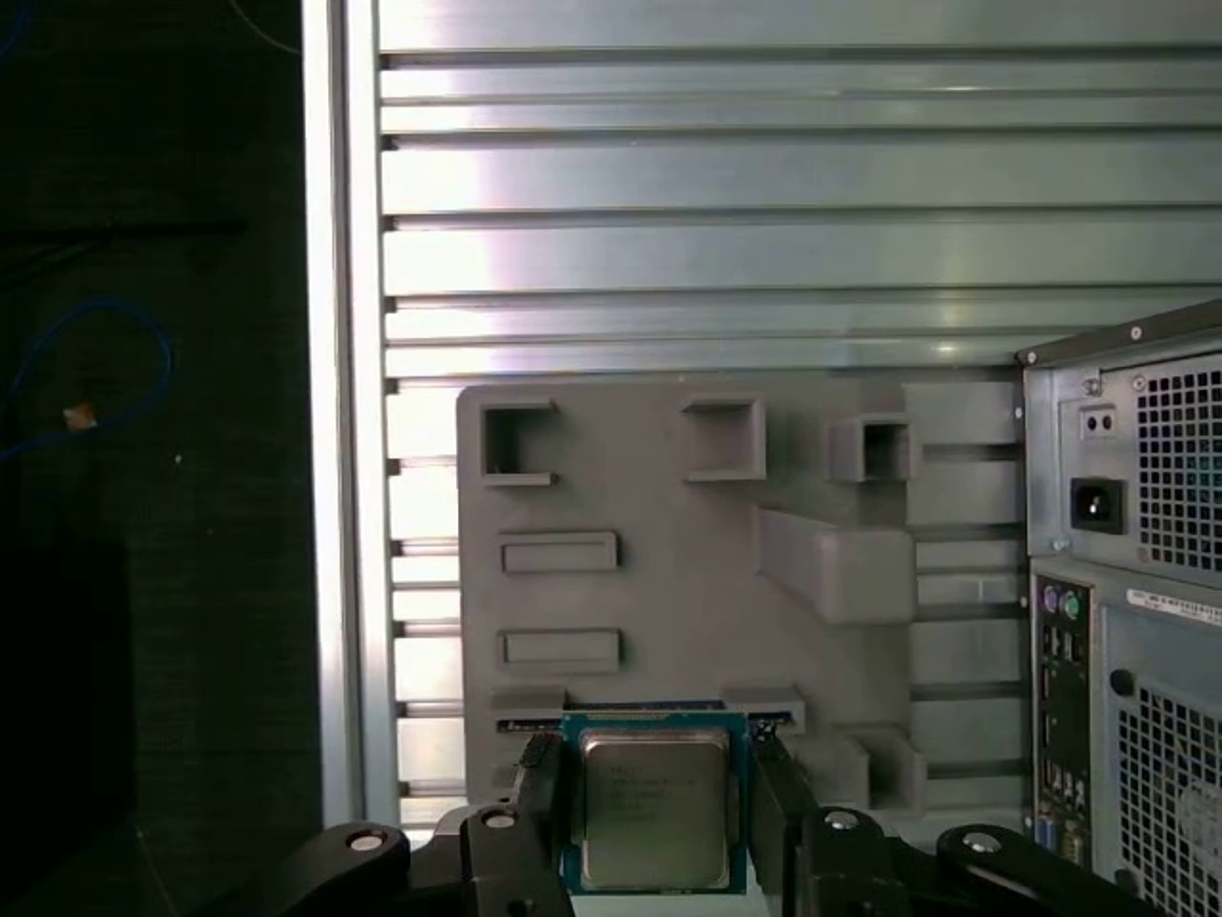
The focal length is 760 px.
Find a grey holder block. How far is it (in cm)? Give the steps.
Position in the image: (854, 574)
Edge pixels: (826, 621), (841, 528)
Size in the image = √((841 − 826)² + (621 − 528)²) = 94 px
Real size ≈ 2.9 cm
Depth = focal length × real size ÷ size in the image = 760 × 2.9 ÷ 94 = 23.4 cm
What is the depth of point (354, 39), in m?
0.367
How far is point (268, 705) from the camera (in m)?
1.205
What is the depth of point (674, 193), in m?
0.372
